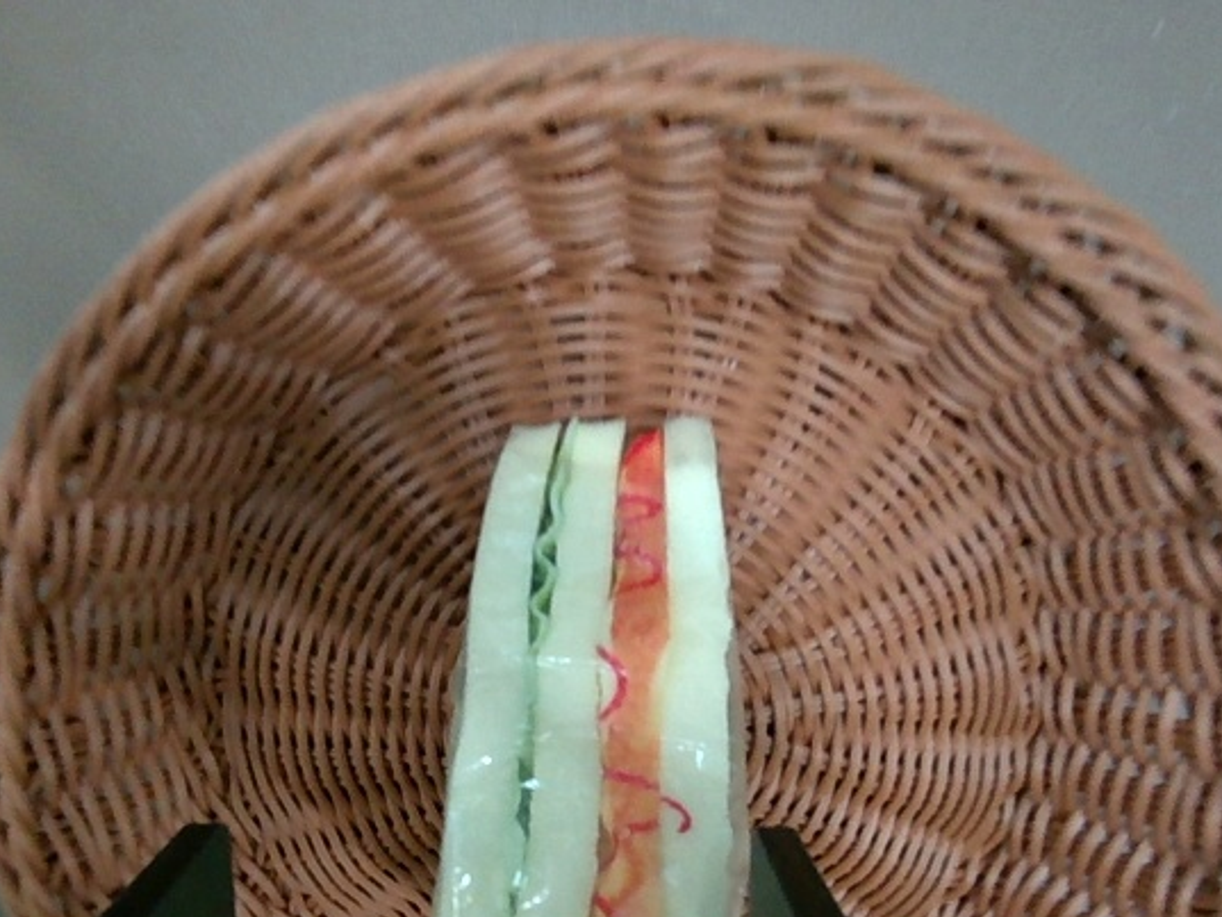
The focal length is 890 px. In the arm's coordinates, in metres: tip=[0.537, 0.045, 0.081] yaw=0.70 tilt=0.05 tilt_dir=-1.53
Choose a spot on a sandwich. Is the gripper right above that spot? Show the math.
Sandwich: at (592, 754)
Going straight down, the gripper lands at: (498, 840)
Offset right in the picture ≈ 0.017 m
Offset up in the picture ≈ 0.018 m
Picture right, in the arm's axes = (cos(yaw), sin(yaw)) = (cos(0.70), sin(0.70)) = (0.765, 0.644)
Picture up, in the arm's axes = (-sin(yaw), cos(yaw)) = (-0.644, 0.765)
Move = offset right * picture right + offset up * picture up = 0.017 * (0.765, 0.644) + 0.018 * (-0.644, 0.765) = (0.001, 0.025) m
New position = tip + move = (0.537, 0.045) + (0.001, 0.025) = (0.538, 0.070) m
Distance to move = sqrt(0.001^2 + 0.025^2) = 0.025 m
Lined up (within 0.02 m)? 0.025 >= 0.02, so no
